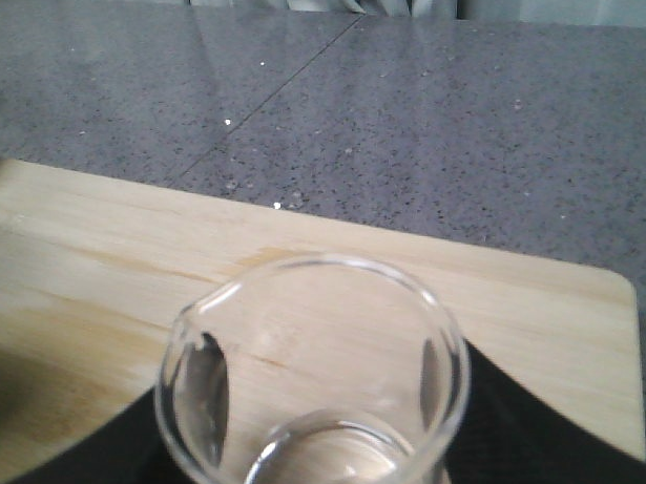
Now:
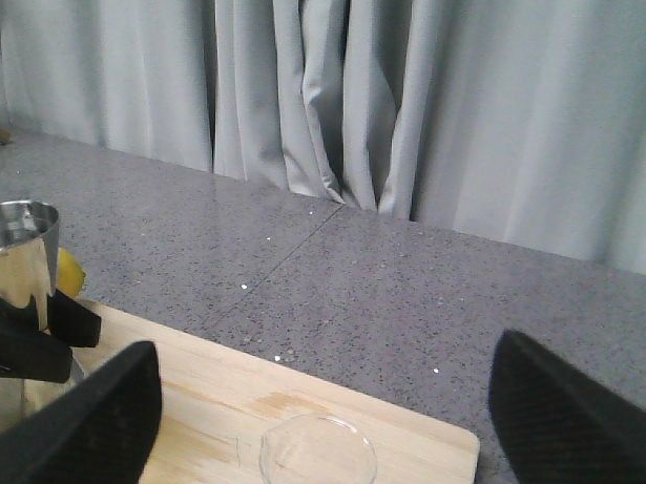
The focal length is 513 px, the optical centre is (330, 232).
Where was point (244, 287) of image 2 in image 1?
[227, 122]
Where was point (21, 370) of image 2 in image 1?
moved
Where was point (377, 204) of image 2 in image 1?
[410, 5]
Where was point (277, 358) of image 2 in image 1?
[277, 205]
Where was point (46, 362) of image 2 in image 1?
moved
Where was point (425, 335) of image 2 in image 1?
[502, 149]
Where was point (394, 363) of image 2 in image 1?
[458, 192]
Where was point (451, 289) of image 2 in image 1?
[531, 88]
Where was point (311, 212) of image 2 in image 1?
[320, 28]
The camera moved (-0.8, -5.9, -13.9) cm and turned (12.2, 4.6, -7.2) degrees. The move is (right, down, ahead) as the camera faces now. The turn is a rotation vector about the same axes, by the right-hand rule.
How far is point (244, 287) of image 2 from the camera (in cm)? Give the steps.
In image 1: (227, 122)
Lens distortion: small
Corrected for the turn = (227, 122) rotated by (-12.2, -4.6, 7.2) degrees = (194, 217)
Disparity in y = 217 - 287 = -70 px
Pixels from centre = 217 - 232 = -15 px
Depth = (focal length * move down - pixels from centre * move ahead) / disparity = (513 * (-5.9) - (-15) * (-13.9)) / (-70) = (-3026.7 - 208.5) / (-70) = -3235.2 / (-70) = 46.2 cm
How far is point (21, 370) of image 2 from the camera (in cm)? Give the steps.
In image 1: it moved, so can't triangulate
Depth ≈ 24.2 cm
